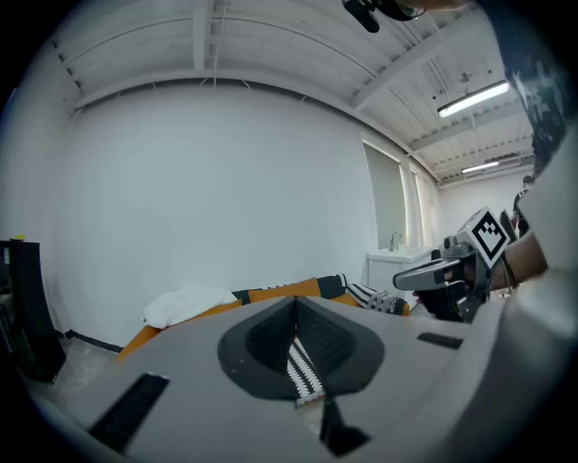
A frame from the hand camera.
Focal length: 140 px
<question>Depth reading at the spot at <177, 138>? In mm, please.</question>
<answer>829 mm.</answer>
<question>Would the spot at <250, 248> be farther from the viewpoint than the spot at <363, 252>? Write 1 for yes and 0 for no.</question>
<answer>0</answer>
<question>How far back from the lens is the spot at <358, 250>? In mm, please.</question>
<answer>About 1424 mm.</answer>
